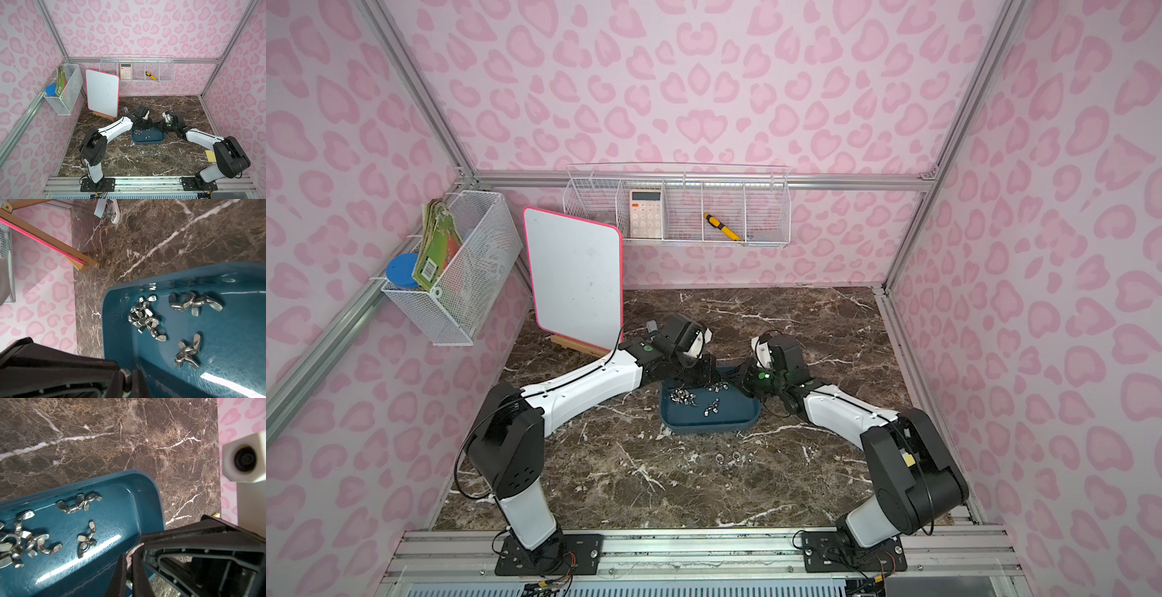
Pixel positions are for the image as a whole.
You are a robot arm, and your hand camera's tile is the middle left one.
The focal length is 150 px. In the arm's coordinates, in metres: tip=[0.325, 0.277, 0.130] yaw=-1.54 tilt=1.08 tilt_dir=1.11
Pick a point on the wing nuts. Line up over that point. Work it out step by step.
Wing nuts: pixel (188, 354)
Spot straight below the gripper: (219, 346)
Gap right in the picture ~ -0.034 m
Gap up in the picture ~ -0.018 m
Picture right, in the arm's axes = (cos(yaw), sin(yaw)) = (cos(-1.54), sin(-1.54)) = (0.031, -1.000)
Picture up, in the arm's axes = (-sin(yaw), cos(yaw)) = (1.000, 0.031)
Move = gap right * picture right + gap up * picture up = -0.034 * (0.031, -1.000) + (-0.018) * (1.000, 0.031) = (-0.019, 0.033) m
New position = tip + move = (0.325, 0.277) + (-0.019, 0.033) = (0.306, 0.310) m
Distance to move = sqrt((-0.019)**2 + 0.033**2) = 0.038 m
Lined up to begin with (within 0.02 m)? 0.038 >= 0.02, so no
